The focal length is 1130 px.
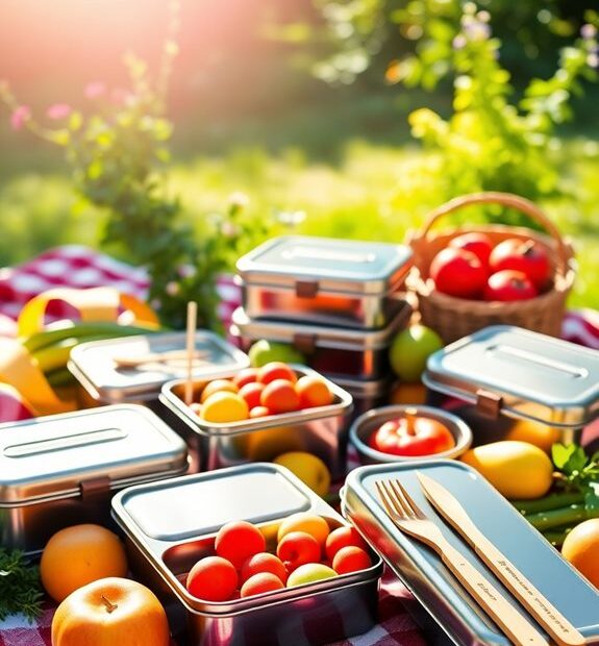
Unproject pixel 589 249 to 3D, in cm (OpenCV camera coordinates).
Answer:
(124, -31, 482)

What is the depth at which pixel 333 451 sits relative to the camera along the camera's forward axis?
83.0 inches

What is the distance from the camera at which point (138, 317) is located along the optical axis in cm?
272

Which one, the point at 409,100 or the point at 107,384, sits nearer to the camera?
the point at 107,384

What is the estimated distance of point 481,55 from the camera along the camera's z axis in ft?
11.3

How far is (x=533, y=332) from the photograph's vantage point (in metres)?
2.39

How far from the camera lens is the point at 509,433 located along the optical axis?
2115 mm

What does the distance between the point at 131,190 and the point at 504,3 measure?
4.30 metres

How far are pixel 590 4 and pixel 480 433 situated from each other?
18.7ft

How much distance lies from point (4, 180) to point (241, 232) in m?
3.00

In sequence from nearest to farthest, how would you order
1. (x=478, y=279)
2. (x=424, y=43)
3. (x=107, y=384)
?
(x=107, y=384) → (x=478, y=279) → (x=424, y=43)

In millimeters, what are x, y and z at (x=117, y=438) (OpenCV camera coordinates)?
(-313, 198, 1942)

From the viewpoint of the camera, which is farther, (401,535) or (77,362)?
(77,362)

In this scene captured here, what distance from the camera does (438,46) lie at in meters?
3.98

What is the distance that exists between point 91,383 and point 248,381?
1.06 ft

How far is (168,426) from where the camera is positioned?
6.53 feet

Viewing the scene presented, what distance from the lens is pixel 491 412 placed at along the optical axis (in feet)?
6.95

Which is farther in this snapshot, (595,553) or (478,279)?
(478,279)

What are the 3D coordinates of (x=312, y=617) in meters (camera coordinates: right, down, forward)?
(0.02, 0.41, 1.58)

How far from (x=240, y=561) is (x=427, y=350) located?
0.84 meters

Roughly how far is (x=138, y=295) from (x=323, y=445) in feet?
4.55

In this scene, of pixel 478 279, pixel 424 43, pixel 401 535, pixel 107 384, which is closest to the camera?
pixel 401 535

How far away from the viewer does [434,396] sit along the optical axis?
87.7 inches
